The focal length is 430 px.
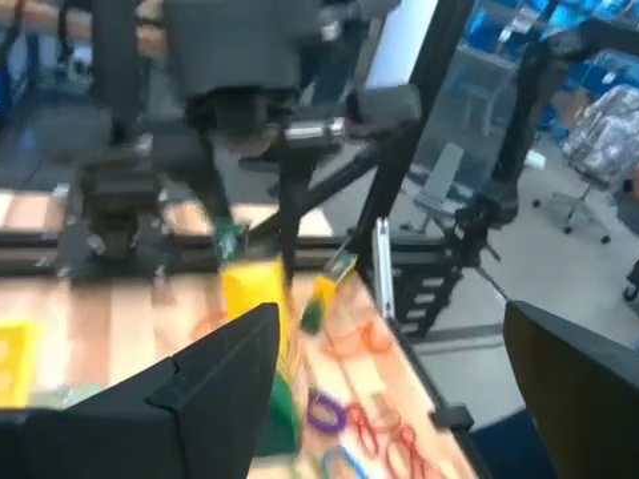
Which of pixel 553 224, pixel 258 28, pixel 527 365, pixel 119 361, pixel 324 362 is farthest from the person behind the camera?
pixel 553 224

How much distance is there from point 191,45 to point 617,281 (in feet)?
11.322

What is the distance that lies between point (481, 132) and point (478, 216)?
3.702ft

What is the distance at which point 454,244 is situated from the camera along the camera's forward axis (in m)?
0.823

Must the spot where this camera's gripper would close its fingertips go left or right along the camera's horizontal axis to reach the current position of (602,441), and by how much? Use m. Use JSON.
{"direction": "right", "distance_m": 0.027}

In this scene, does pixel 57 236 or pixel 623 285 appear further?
pixel 623 285

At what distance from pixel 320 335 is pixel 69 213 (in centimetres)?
38.8

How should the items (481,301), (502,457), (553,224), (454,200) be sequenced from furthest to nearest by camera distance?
1. (553,224)
2. (481,301)
3. (454,200)
4. (502,457)

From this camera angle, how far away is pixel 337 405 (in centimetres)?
50.0

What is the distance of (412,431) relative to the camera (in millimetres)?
499

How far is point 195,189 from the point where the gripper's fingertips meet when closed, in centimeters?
14.6

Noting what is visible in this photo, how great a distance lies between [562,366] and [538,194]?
4207 mm

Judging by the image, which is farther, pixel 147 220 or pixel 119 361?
pixel 147 220

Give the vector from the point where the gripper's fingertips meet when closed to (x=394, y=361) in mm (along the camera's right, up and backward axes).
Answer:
(84, -148, -478)

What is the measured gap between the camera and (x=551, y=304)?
238.0cm

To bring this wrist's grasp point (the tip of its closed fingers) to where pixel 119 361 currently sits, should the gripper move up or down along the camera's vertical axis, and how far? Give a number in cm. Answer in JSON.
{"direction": "down", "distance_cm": 11.2}

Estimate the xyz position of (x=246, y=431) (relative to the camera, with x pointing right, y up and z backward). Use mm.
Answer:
(-14, -37, -84)

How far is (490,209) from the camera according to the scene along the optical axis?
0.757 meters

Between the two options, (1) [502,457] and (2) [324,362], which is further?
(1) [502,457]

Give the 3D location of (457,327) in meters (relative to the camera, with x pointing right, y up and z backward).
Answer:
(0.658, -0.421, -2.000)

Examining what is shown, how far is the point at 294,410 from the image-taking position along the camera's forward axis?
0.211 m

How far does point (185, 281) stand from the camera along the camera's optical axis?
0.608 meters

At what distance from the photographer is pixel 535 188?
3881 millimetres

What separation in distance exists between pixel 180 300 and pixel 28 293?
0.165 m

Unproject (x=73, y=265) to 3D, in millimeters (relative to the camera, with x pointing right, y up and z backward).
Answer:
(-296, -32, -548)

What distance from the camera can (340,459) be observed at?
45.0cm

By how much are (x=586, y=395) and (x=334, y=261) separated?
49.4cm
